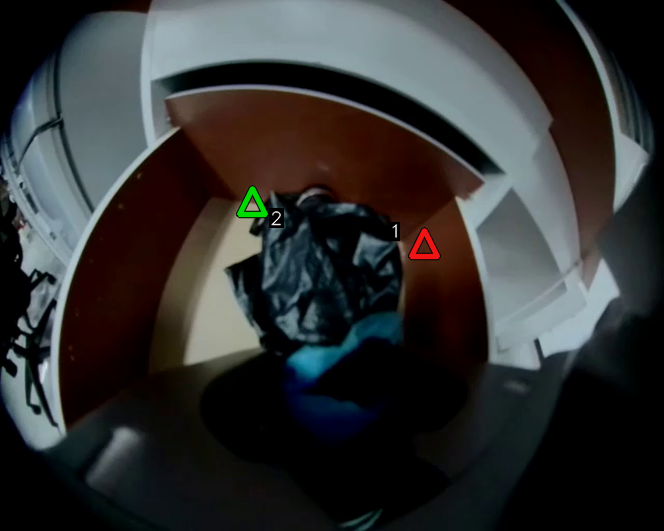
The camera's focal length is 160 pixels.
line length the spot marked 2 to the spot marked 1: 8.1in
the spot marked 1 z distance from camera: 6.3in
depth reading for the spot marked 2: 6.6in
